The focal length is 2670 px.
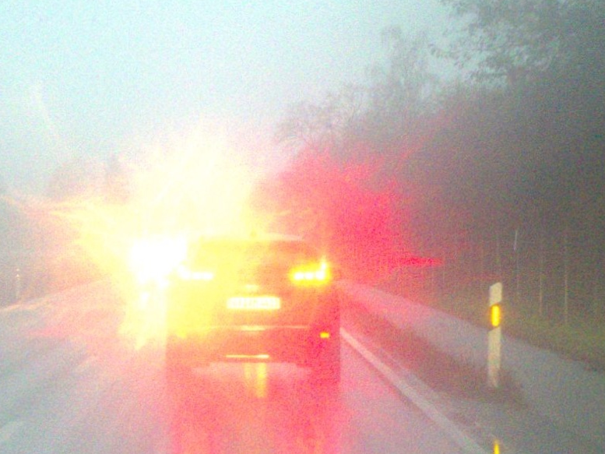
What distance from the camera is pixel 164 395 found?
25499 mm

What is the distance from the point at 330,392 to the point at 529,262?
8.94ft

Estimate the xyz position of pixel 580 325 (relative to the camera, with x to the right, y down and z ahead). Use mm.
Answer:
(2807, 983, 26969)

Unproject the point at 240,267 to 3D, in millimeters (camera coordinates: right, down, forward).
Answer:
(-585, 384, 25482)

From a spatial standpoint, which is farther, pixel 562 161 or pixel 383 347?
pixel 562 161

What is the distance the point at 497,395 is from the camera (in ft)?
88.7

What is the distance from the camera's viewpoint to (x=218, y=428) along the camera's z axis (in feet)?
84.1

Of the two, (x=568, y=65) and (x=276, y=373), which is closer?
(x=276, y=373)

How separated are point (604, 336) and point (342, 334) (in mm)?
2990

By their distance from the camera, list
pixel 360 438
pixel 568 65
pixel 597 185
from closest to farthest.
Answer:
pixel 360 438 → pixel 568 65 → pixel 597 185

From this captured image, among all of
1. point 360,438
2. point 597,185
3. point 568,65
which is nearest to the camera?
point 360,438

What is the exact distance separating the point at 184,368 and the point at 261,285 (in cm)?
108

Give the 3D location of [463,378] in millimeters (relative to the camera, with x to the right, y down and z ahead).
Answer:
(1625, 1507, 26846)

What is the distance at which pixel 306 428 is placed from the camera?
25.5 m

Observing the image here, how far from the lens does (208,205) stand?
25.6 meters

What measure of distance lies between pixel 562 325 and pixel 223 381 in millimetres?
3747

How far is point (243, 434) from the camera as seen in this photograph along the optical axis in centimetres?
2548

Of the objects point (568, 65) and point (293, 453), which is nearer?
point (293, 453)

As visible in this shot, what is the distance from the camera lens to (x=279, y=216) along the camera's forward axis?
25553 millimetres

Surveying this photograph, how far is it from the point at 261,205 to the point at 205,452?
2.41 metres

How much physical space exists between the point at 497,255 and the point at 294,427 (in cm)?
299

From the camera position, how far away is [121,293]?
25.4 metres

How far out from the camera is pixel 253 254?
25.6 meters
